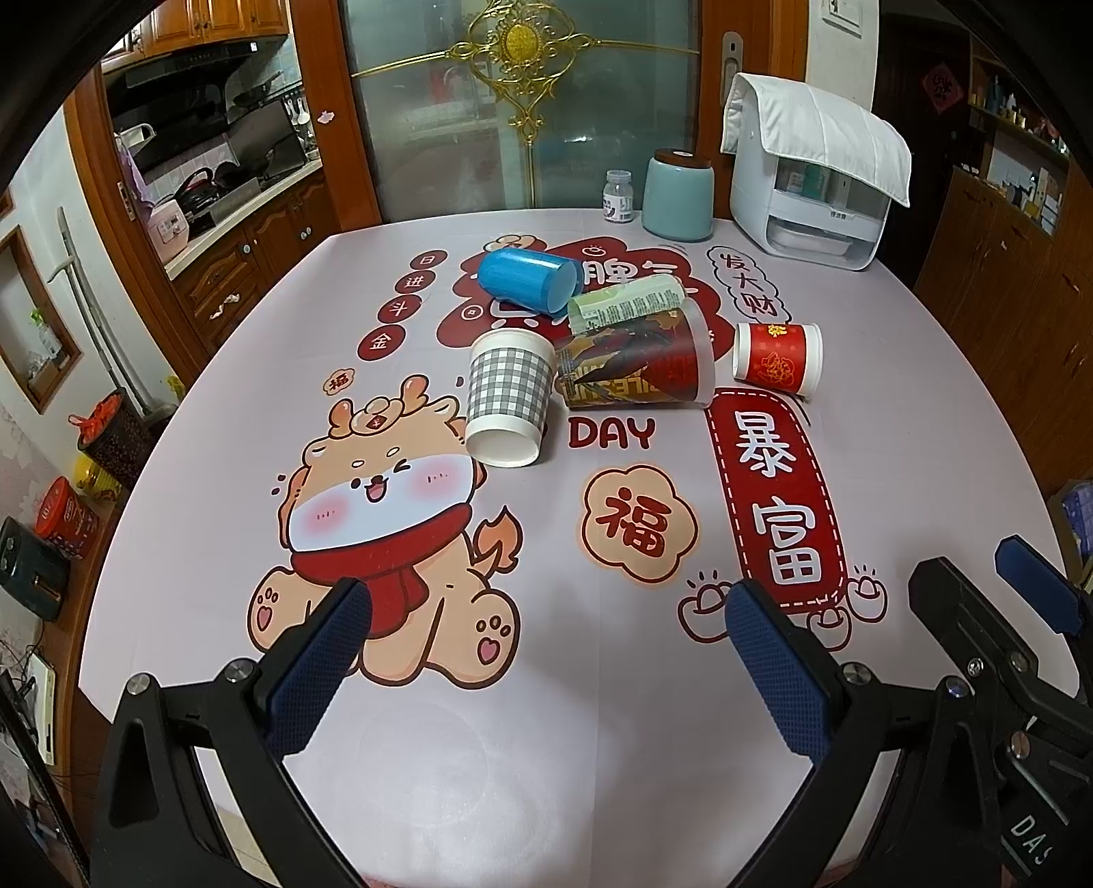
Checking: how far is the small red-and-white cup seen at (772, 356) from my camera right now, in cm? 31.8cm
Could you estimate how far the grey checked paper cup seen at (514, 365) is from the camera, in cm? 29.3cm
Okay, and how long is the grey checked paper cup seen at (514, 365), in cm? 10.3cm
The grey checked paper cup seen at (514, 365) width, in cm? 5.7cm
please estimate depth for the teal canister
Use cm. 51.3cm
